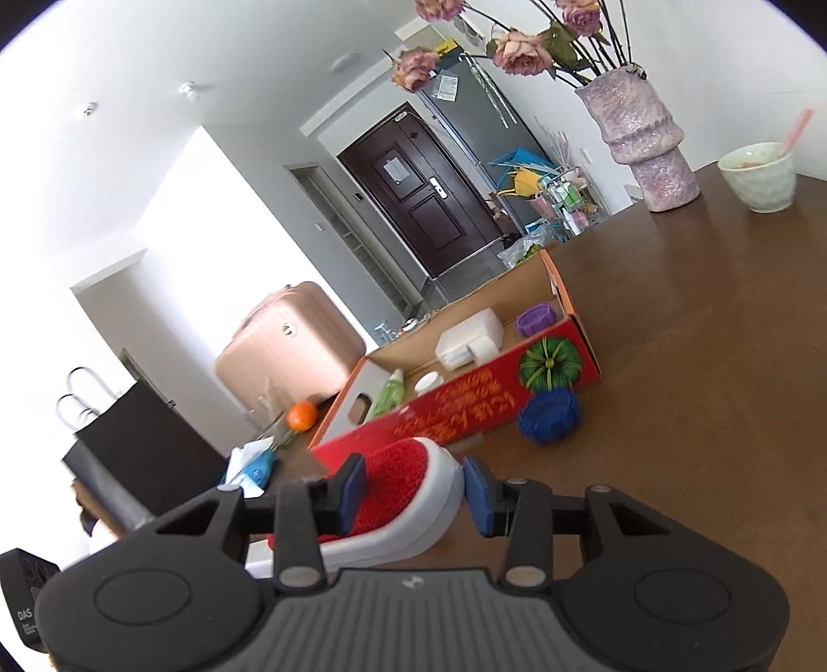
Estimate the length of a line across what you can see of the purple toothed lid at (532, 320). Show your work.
True span: about 4.8 cm
Edges: (517, 328), (553, 310)
Span in pixels = sqrt((553 - 517)^2 + (328 - 310)^2) = 40 px
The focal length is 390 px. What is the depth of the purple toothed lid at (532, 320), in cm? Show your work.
Distance = focal length * true span / span in pixels = 390 * 4.8 / 40 = 46.8 cm
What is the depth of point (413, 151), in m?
4.201
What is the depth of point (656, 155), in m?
0.420
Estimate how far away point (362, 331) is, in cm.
309.7
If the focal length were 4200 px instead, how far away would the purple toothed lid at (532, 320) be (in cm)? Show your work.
Distance = focal length * true span / span in pixels = 4200 * 4.8 / 40 = 504.0 cm
